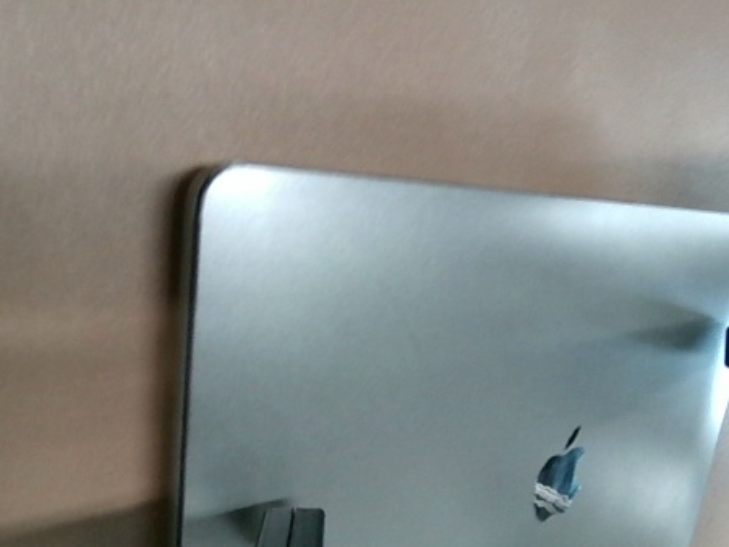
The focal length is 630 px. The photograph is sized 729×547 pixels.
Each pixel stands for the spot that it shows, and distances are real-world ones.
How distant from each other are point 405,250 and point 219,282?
0.187 feet

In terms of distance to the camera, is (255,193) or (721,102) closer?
(255,193)

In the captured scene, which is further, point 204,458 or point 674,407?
point 674,407

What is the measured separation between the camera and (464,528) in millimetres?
220

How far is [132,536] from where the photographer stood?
0.480 ft

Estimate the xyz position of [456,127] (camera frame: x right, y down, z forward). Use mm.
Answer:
(26, -43, 188)

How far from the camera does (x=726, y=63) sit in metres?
0.28

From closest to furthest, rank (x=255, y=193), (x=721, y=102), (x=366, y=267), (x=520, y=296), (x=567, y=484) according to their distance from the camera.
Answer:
1. (x=255, y=193)
2. (x=366, y=267)
3. (x=520, y=296)
4. (x=567, y=484)
5. (x=721, y=102)

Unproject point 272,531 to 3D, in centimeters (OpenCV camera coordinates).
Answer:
(-2.1, 6.0, 14.1)

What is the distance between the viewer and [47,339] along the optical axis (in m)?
0.13

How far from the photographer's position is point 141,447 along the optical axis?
143 mm

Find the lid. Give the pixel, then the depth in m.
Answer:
(459, 350), 0.199 m

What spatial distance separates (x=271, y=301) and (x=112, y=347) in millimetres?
38

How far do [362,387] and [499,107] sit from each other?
0.314 feet

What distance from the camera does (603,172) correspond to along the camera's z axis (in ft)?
0.79

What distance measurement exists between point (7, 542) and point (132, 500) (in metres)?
0.03

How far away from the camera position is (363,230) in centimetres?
16.5

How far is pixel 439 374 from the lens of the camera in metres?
0.20
